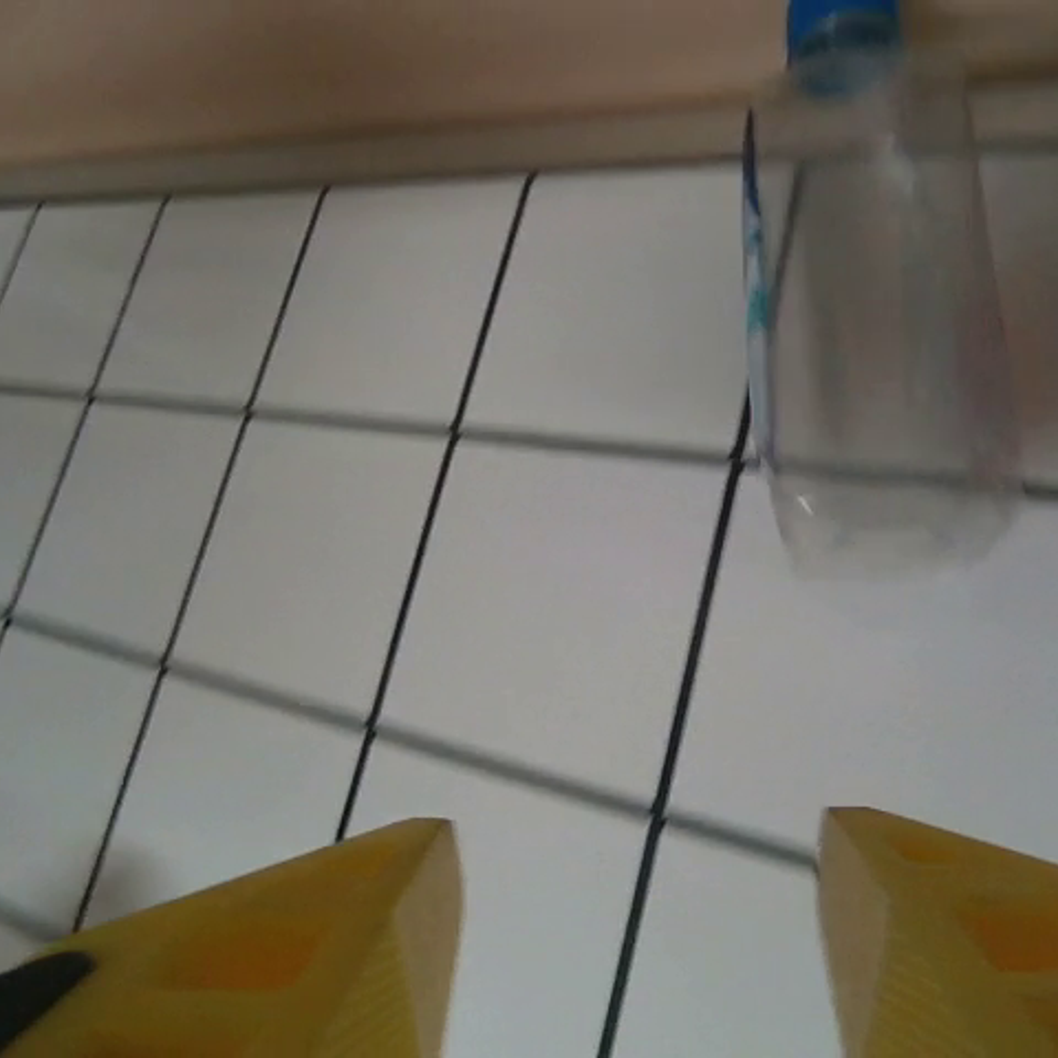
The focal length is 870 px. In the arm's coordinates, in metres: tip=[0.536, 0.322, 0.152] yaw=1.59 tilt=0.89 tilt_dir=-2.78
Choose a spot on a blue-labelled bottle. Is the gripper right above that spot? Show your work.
Blue-labelled bottle: pixel (878, 362)
Going straight down, the gripper lands at: (854, 859)
Error right in the image ≈ 0.022 m
Error up in the image ≈ 0.127 m
Image right, in the arm's axes = (cos(yaw), sin(yaw)) = (cos(1.59), sin(1.59)) = (-0.019, 1.000)
Image up, in the arm's axes = (-sin(yaw), cos(yaw)) = (-1.000, -0.019)
Move = error right * image right + error up * image up = 0.022 * (-0.019, 1.000) + 0.127 * (-1.000, -0.019) = (-0.127, 0.020) m
New position = tip + move = (0.536, 0.322) + (-0.127, 0.020) = (0.409, 0.342) m
Distance to move = sqrt((-0.127)^2 + 0.020^2) = 0.129 m
Lined up (within 0.02 m)? 0.129 >= 0.02, so no
